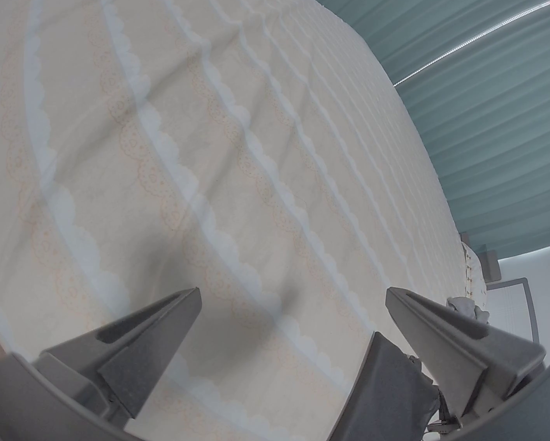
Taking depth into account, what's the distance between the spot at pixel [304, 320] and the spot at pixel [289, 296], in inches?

1.1 in

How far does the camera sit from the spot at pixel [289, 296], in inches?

6.5 in

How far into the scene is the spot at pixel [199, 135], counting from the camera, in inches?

5.7 in

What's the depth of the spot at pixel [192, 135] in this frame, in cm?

14.1 cm

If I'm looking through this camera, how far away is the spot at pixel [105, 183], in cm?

10.1 cm

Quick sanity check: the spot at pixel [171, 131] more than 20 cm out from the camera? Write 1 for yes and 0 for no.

0

